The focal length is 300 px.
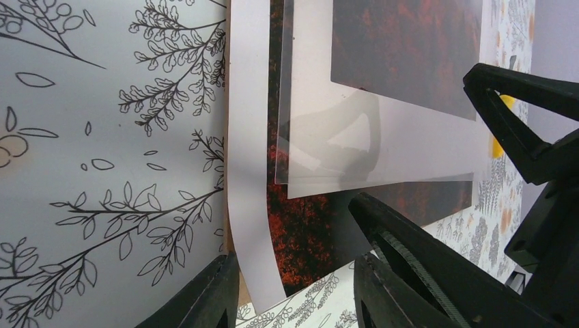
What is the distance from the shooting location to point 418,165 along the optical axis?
0.203m

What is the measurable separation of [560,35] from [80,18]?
731 millimetres

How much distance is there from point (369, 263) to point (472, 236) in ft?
1.035

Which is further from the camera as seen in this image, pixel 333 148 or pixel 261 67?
pixel 333 148

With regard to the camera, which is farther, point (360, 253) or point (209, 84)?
point (360, 253)

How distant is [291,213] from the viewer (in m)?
0.120

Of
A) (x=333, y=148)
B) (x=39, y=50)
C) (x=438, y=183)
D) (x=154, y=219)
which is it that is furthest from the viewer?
(x=438, y=183)

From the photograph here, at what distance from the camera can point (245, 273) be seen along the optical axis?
0.106 m

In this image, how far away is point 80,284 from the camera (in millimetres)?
76

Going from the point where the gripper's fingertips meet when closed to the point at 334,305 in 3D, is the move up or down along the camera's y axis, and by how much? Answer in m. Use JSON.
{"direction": "down", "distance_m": 0.040}

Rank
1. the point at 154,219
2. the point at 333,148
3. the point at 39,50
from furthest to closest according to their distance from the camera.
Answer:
the point at 333,148, the point at 154,219, the point at 39,50

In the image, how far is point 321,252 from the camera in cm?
13.3

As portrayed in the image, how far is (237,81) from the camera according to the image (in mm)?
102

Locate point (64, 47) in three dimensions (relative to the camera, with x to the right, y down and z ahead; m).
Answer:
(-0.055, -0.028, 0.070)

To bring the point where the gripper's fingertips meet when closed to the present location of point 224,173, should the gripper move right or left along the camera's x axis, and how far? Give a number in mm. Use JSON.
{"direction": "left", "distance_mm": 25}

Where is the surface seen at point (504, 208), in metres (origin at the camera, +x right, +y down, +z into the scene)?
(0.325, 0.069, 0.444)

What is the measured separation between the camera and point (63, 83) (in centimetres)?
7.1

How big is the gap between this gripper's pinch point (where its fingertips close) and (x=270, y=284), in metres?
0.024

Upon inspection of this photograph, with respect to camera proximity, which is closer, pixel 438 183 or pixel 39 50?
pixel 39 50

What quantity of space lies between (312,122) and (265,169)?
0.103 ft

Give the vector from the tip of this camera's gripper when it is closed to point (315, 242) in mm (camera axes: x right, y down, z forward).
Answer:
(9, 0, 35)

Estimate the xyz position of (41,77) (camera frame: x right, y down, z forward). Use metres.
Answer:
(-0.058, -0.020, 0.068)

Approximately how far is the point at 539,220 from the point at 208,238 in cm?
16.2

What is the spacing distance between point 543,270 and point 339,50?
0.122 m

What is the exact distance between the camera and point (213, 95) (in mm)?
98

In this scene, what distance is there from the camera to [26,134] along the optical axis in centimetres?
6.7

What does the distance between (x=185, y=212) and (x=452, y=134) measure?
0.229 m
